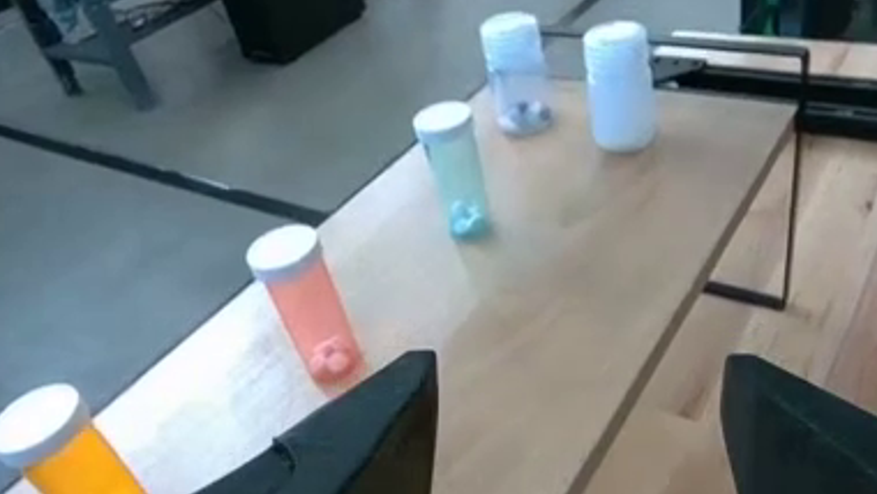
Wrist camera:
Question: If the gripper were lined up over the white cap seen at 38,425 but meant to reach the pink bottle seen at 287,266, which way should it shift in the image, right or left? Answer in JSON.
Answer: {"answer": "right"}

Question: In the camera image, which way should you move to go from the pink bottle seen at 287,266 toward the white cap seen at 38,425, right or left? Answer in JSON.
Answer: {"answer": "left"}

